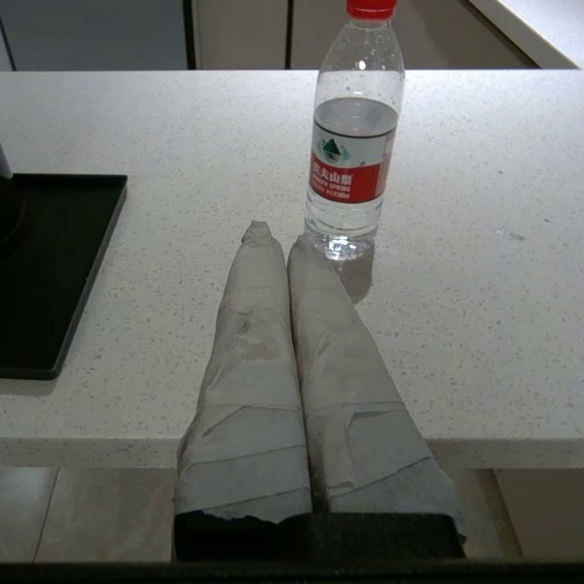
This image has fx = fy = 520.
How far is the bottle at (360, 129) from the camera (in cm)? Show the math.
Actual size ~ 5.8 cm
Opposite edges: (313, 124), (394, 133)
Size in the image = sqrt((394 - 313)**2 + (133 - 124)**2) = 81 px
Distance from the camera = focal length * actual size / size in the image = 520 * 5.8 / 81 = 37.2 cm
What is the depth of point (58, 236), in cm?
46.9
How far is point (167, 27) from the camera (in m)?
1.677
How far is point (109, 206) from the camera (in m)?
0.504
